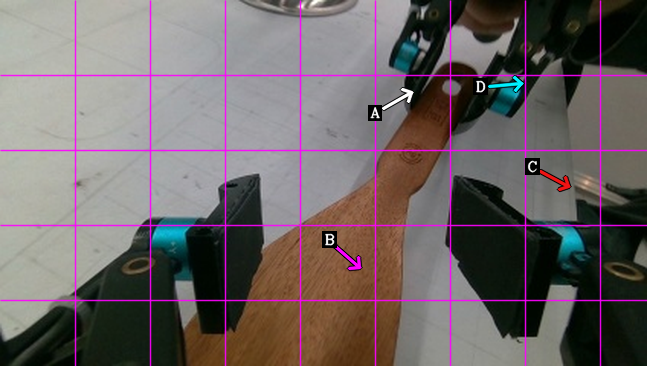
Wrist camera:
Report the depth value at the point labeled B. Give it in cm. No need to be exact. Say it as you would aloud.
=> Twelve centimetres.
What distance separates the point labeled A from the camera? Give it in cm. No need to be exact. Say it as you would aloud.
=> Eighteen centimetres.
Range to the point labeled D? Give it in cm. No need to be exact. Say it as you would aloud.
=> Seventeen centimetres.
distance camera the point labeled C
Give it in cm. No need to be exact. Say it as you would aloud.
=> Twenty-two centimetres.
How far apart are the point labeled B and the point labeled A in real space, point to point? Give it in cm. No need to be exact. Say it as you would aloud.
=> Ten centimetres.
